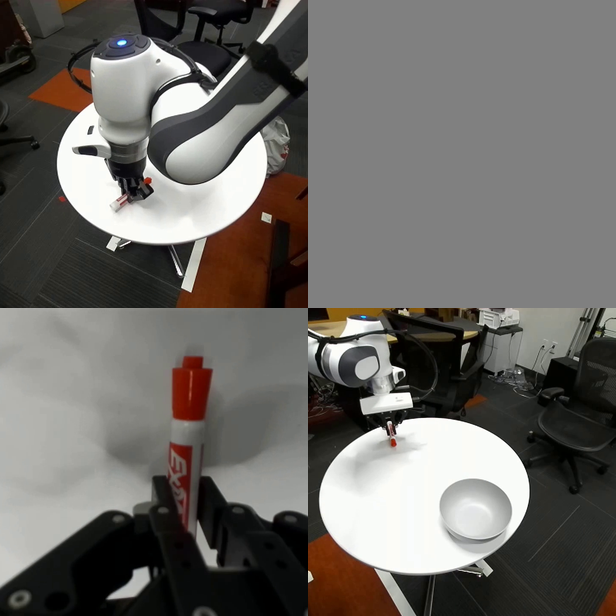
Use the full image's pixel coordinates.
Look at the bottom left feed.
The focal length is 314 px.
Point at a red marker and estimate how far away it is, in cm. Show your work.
Location: (187, 432)
Edge pixels: (169, 444), (203, 447)
Apparent size = √((203 - 169)² + (447 - 444)²) = 34 px
True size ≈ 1.6 cm
Depth = focal length · true size / apparent size = 314 · 1.6 / 34 = 14.8 cm
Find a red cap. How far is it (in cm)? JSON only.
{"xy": [191, 394], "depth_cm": 14.5}
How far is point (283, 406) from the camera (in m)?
0.167
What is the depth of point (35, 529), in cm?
20.6
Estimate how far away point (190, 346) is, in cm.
15.7
